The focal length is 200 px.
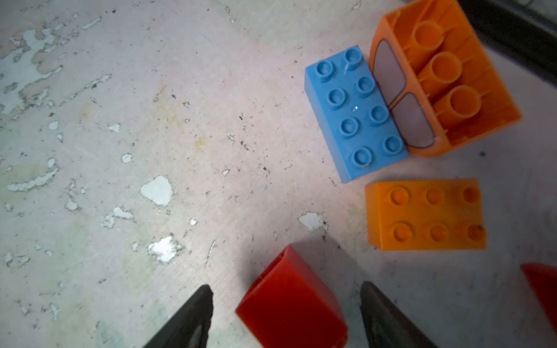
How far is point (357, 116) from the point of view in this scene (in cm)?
10.3

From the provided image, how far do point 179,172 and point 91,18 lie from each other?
140 millimetres

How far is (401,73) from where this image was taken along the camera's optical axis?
0.09m

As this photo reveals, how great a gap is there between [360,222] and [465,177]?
0.215ft

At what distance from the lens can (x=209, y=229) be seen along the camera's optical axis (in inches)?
4.90

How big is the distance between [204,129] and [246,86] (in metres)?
0.04

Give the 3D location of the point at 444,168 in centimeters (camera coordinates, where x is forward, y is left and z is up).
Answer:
(11.6, -9.7, 0.7)

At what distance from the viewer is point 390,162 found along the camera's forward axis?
0.10 m

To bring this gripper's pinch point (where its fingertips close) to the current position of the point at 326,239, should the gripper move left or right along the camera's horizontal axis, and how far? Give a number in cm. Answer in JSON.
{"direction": "right", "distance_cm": 2.7}

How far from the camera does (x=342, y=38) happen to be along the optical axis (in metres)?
0.13

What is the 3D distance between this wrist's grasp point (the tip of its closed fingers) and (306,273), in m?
0.01

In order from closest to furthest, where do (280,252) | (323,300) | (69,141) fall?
(323,300) → (280,252) → (69,141)

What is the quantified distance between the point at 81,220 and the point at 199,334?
119mm

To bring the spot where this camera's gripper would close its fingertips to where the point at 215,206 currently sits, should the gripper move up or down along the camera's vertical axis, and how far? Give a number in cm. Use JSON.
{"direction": "up", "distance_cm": 3.5}

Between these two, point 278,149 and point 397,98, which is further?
point 278,149

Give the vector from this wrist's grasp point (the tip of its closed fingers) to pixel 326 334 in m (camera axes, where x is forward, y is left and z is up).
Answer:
(-0.013, -0.019, -0.010)

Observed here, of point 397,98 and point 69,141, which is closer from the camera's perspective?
point 397,98

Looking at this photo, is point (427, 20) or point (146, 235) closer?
point (427, 20)

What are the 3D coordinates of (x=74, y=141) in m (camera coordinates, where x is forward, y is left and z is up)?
(0.141, 0.149, 0.026)

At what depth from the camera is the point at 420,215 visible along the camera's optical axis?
0.312 ft

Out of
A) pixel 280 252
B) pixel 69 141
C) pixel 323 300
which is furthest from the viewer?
pixel 69 141

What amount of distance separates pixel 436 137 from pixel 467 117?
0.01m

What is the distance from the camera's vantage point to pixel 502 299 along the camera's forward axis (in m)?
0.10

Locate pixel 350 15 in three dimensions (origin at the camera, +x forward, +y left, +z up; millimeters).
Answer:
(135, -48, 106)

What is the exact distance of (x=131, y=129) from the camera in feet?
0.45

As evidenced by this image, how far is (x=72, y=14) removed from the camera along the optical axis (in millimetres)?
154

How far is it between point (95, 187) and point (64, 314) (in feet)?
0.26
